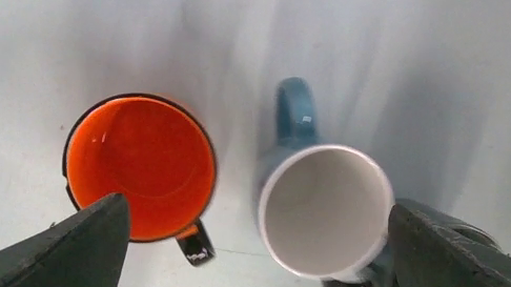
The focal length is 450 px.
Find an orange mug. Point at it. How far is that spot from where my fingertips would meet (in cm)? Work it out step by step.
Where the fingertips would meet: at (258, 215), depth ≈ 14.9 cm
Orange mug: at (138, 154), depth ≈ 33.4 cm
Ahead = object depth − fingertip depth = 33.4 − 14.9 = 18.5 cm
Right of the fingertips ≈ -9.1 cm
Down from the fingertips ≈ -2.3 cm
Distance = √(ahead² + right² + down²) = √(18.5² + (-9.1)² + (-2.3)²) = 20.7 cm
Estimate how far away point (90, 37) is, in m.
0.32
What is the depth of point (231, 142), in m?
0.35
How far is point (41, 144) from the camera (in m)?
0.33
